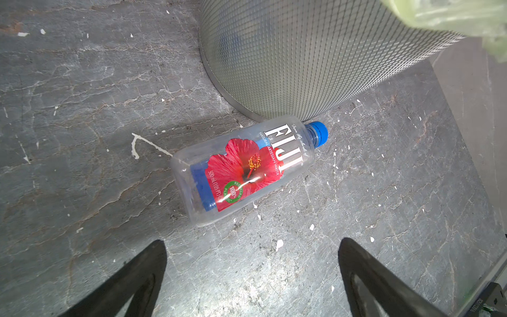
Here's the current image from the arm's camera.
In 3D, how far are the fingertips from the red flower label @ 244,170? (Unit: m) Just the number.

0.061

In 3D, how far are the fingertips from the grey-green bin @ 315,55? (Unit: m) Just the number.

0.133

